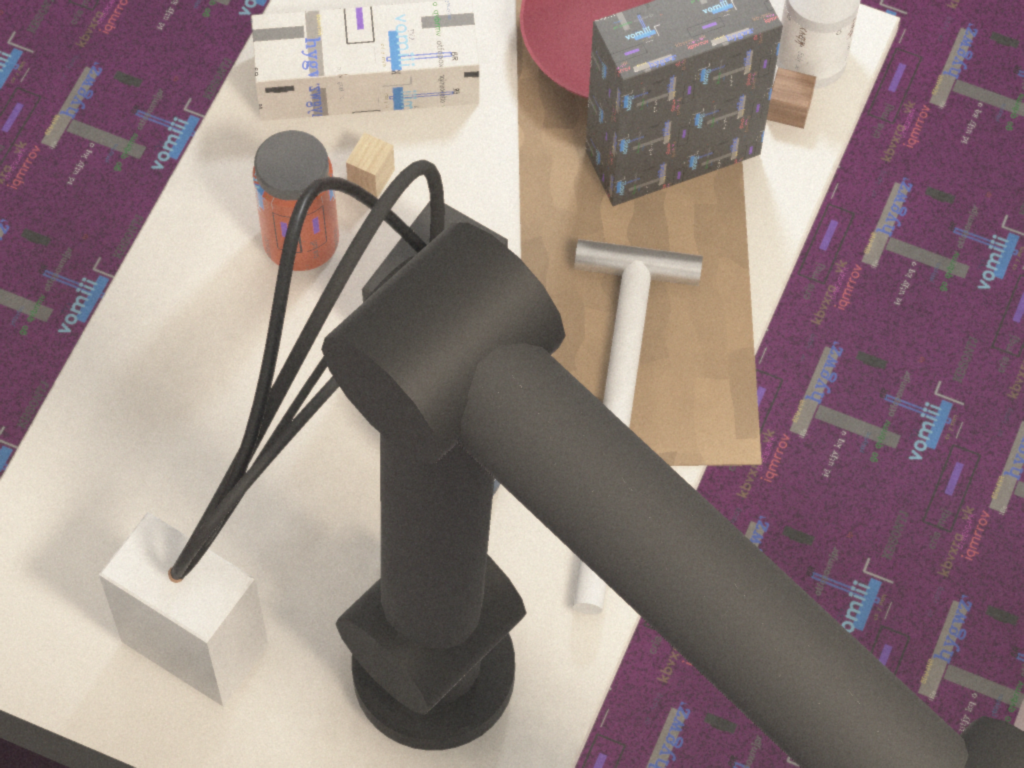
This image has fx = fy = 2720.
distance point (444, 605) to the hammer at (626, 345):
0.43 m
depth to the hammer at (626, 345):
2.33 m
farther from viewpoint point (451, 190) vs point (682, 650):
point (451, 190)
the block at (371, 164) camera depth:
2.39 m
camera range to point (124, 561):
2.11 m
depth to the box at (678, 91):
2.29 m
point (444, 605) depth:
1.97 m
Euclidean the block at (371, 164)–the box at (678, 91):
0.29 m
